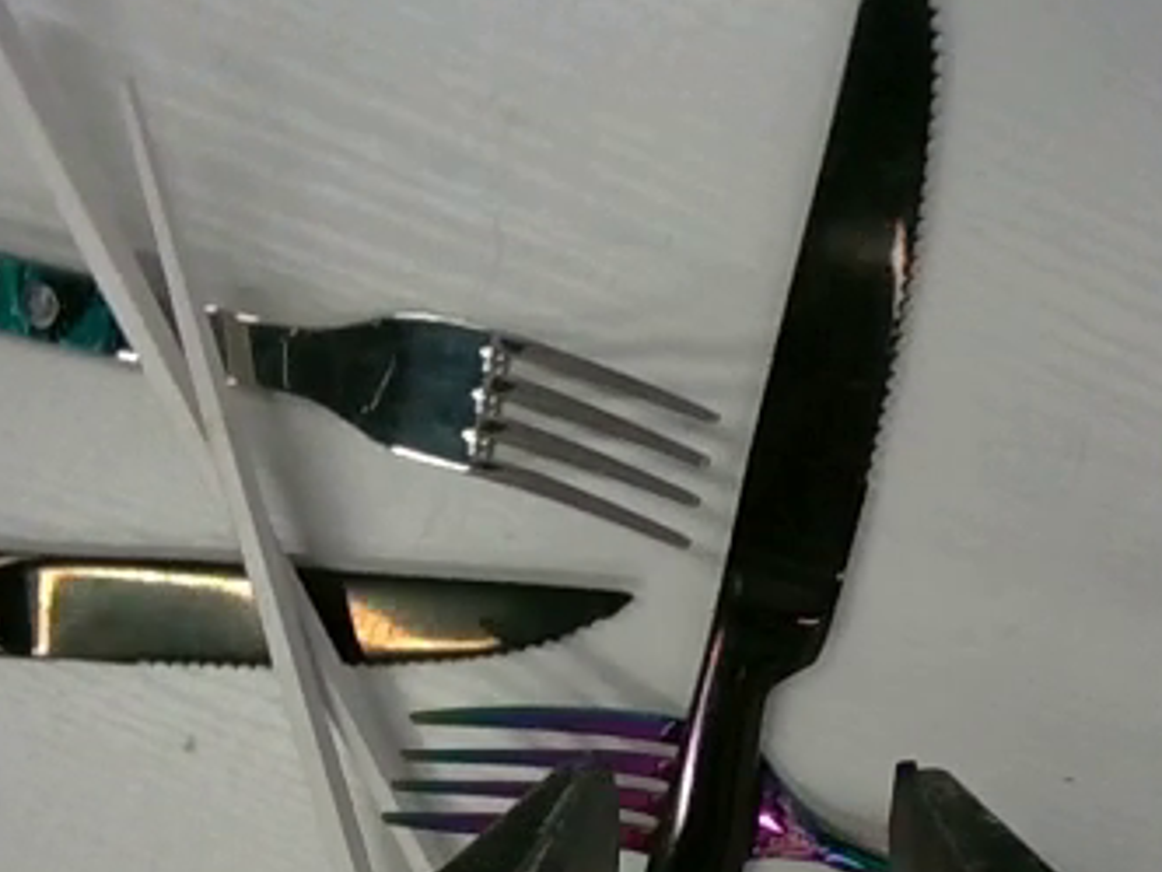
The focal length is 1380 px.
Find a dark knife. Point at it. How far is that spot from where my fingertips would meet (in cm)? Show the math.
Where the fingertips would meet: at (747, 796), depth ≈ 14.9 cm
Dark knife: at (834, 344), depth ≈ 21.9 cm
Ahead = object depth − fingertip depth = 21.9 − 14.9 = 7.0 cm
Right of the fingertips ≈ 1.4 cm
Down from the fingertips ≈ -6.2 cm
Total distance = √(ahead² + right² + down²) = √(7.0² + 1.4² + (-6.2)²) = 9.5 cm
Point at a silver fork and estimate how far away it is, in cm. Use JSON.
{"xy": [446, 390], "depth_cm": 22.5}
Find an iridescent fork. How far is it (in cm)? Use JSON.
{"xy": [624, 740], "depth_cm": 24.0}
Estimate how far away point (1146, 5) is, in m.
0.206
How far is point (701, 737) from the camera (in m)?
0.237
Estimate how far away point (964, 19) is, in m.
0.208
